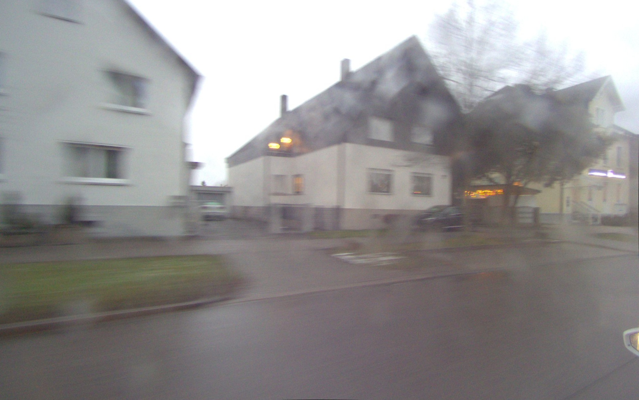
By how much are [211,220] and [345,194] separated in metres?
7.95

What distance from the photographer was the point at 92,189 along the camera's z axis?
1182 cm

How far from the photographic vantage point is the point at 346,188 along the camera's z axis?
17245mm

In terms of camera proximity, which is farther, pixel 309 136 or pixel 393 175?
pixel 309 136

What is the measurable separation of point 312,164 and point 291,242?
31.2 feet

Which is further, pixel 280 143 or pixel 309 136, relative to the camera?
pixel 280 143

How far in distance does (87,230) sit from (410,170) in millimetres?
15998

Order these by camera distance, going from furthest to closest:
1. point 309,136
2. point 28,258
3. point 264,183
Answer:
point 264,183
point 309,136
point 28,258

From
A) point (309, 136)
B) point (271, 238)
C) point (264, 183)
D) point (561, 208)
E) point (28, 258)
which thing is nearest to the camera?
point (28, 258)

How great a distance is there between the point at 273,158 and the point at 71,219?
1288 centimetres

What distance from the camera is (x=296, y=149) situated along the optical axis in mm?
22019

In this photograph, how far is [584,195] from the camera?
2964 cm

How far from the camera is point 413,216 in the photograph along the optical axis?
17.9 metres

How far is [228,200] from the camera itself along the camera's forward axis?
3105 centimetres

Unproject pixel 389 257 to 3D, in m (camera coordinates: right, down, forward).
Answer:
(1.80, 1.41, 8.74)

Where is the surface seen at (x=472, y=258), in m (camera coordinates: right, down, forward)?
(4.30, 1.54, 9.32)

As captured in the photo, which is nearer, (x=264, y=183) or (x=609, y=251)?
(x=609, y=251)

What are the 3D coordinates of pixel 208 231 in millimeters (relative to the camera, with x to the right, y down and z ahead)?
(-4708, 1142, 13604)

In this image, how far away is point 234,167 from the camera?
97.9ft

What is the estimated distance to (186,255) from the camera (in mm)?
7957

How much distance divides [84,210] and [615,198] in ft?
143

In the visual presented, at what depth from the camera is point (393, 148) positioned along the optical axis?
61.6ft

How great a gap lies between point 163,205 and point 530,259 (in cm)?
1295
